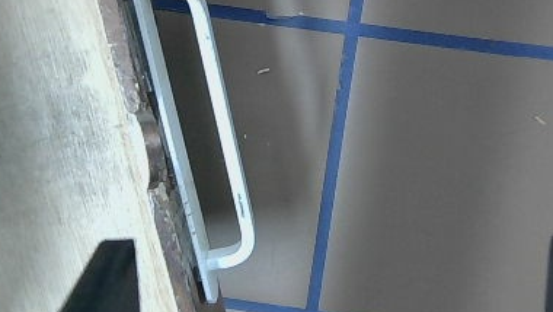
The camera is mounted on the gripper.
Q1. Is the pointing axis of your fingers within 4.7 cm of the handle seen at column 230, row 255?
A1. No

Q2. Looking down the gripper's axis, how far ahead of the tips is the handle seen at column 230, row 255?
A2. 20.1 cm

